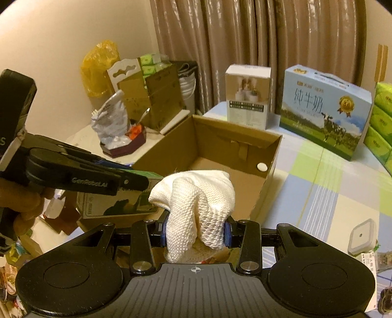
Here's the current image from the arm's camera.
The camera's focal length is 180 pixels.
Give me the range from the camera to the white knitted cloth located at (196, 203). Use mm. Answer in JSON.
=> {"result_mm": 108}
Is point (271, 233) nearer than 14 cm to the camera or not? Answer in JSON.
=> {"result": true}
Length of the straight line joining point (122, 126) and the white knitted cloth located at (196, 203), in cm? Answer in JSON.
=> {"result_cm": 112.0}
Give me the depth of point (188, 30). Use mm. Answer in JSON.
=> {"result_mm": 1300}
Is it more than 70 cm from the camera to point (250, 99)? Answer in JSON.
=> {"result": false}
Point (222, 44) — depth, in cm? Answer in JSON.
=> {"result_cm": 124.3}
